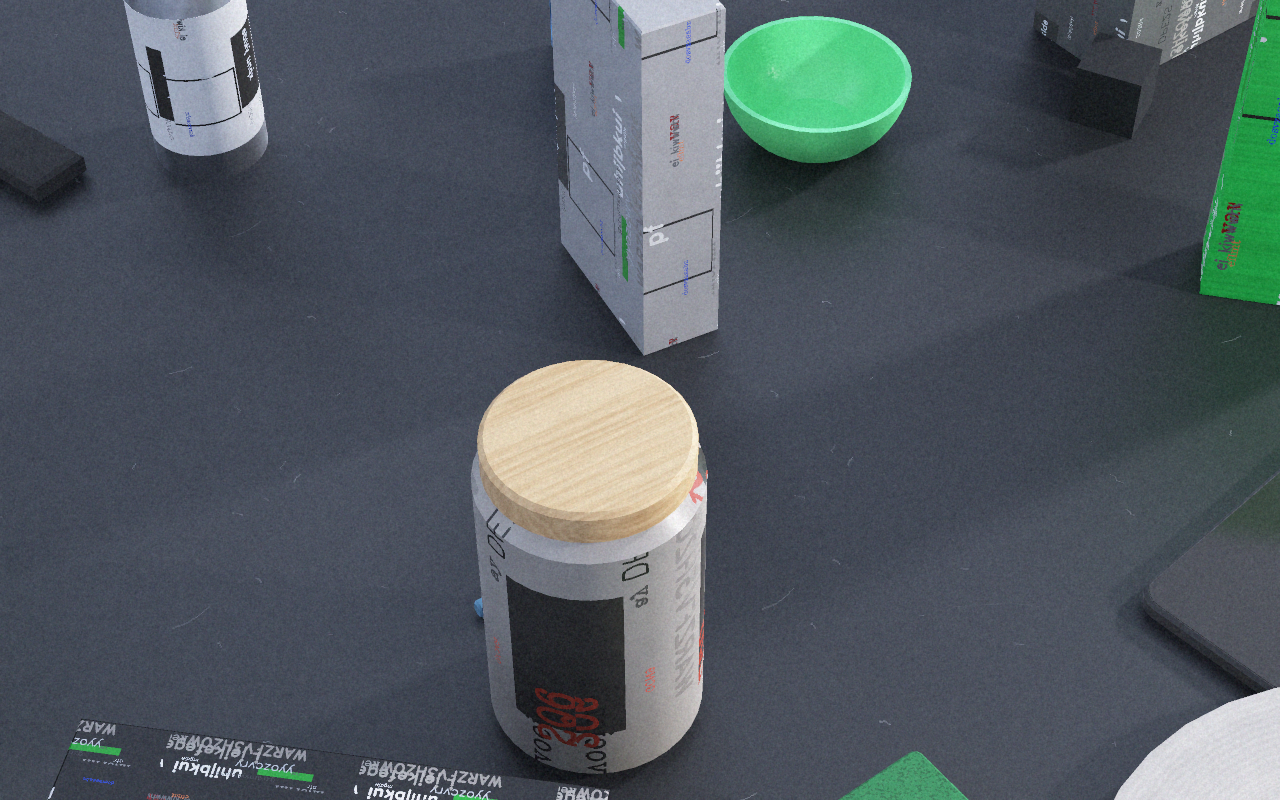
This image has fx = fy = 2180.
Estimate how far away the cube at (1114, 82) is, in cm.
105.5
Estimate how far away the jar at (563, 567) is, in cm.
75.6
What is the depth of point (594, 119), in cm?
92.3
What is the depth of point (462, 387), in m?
0.955
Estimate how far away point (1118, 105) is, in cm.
106.2
